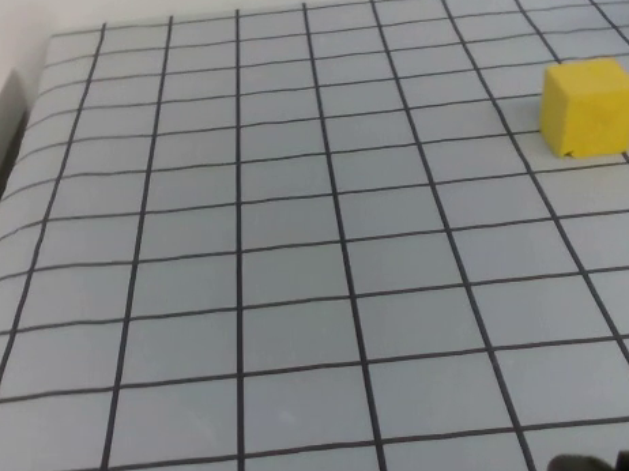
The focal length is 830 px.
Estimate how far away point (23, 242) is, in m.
0.409
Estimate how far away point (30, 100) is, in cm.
65.7
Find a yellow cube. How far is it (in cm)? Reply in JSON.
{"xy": [587, 104], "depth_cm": 40.7}
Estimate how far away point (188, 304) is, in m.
0.360
